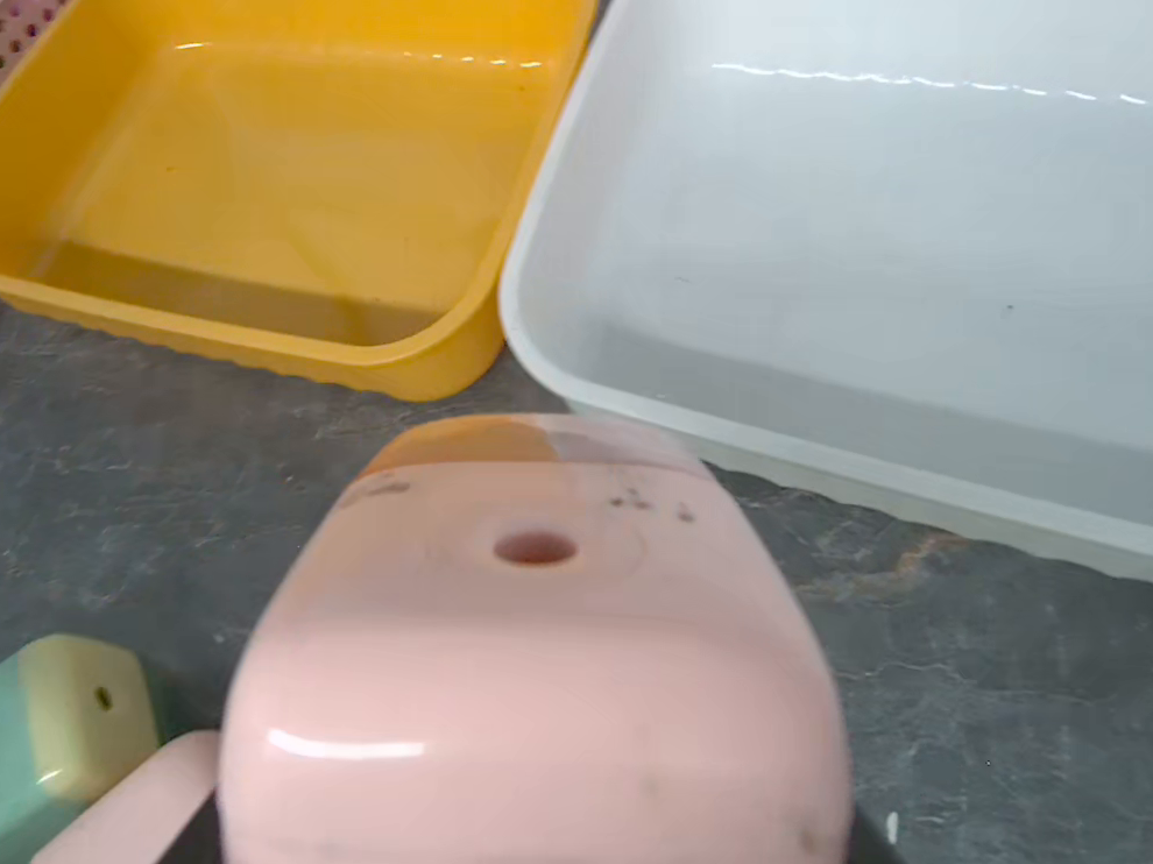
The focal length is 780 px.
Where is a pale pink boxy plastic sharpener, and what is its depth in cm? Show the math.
Pixel: (537, 791)
Endpoints: (224, 728), (842, 728)
Apparent size = 842 − 224 = 618 px
Physical size ≈ 5.0 cm
Distance from the camera = focal length × physical size ÷ apparent size = 780 × 5.0 ÷ 618 = 6.3 cm
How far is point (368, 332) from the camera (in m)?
0.405
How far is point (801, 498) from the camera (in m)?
0.319
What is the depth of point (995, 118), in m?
0.374
